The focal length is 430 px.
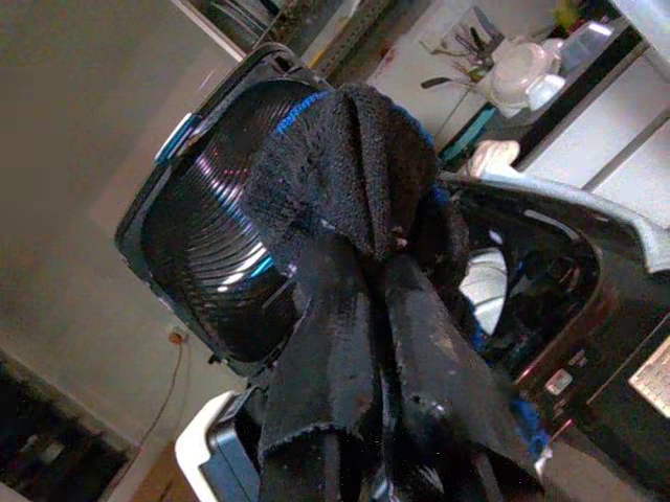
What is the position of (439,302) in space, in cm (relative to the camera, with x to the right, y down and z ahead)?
(1.9, 1.0, 7.4)

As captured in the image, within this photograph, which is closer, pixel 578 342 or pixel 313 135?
pixel 313 135

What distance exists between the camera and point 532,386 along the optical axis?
34.3cm

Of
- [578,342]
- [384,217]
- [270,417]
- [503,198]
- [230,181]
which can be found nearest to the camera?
[270,417]

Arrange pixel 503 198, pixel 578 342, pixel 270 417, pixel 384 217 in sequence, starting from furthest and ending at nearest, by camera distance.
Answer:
pixel 503 198, pixel 578 342, pixel 384 217, pixel 270 417

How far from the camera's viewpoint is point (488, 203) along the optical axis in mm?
475

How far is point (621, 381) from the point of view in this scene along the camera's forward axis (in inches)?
13.44

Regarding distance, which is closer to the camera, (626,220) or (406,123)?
(406,123)

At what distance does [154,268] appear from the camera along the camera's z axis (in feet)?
2.587

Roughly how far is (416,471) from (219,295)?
2.290ft

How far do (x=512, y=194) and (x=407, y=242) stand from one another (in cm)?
36.9

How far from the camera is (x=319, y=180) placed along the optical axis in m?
0.106

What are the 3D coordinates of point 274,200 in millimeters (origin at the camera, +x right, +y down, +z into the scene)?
(-17, -13, 126)

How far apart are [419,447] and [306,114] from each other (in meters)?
0.086

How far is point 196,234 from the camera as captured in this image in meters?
0.740

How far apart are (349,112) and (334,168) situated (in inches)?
0.56

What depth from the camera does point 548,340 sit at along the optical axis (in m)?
0.344

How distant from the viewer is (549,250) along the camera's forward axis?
37.6 centimetres

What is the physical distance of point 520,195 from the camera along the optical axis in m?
0.413

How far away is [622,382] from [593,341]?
1.69 inches

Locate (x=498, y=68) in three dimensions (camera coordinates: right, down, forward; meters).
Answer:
(0.482, -0.511, 1.210)

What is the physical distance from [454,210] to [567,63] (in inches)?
47.02

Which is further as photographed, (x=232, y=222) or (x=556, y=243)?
(x=232, y=222)
